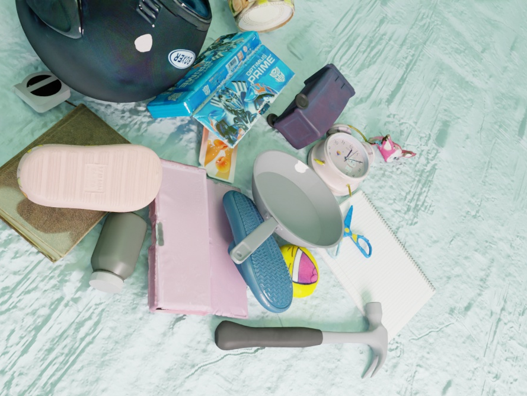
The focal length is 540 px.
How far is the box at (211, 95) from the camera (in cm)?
93.5
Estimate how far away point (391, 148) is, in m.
1.108
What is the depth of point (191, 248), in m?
0.807
